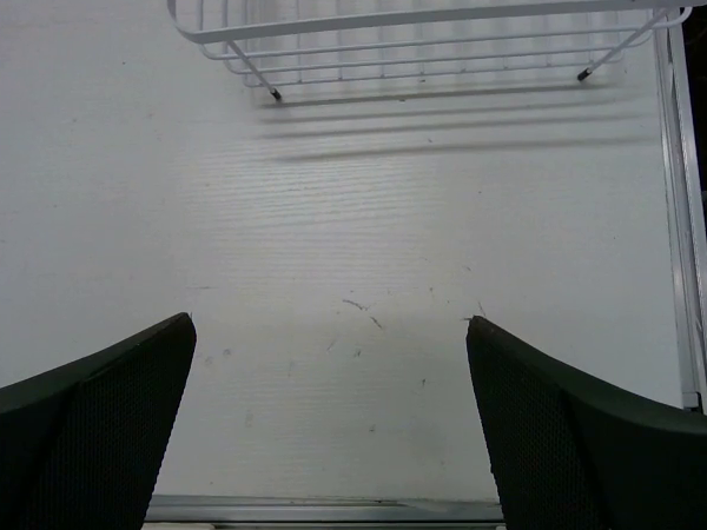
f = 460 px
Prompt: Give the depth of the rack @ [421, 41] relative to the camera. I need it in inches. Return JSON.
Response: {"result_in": 14.1}

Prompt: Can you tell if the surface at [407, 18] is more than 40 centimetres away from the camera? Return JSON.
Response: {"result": false}

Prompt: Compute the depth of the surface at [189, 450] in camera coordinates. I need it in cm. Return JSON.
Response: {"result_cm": 34.2}

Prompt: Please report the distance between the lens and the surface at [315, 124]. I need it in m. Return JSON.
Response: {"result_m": 0.361}

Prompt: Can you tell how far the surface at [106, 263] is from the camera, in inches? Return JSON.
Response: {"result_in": 14.3}

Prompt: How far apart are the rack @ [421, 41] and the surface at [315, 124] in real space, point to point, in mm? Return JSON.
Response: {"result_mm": 103}

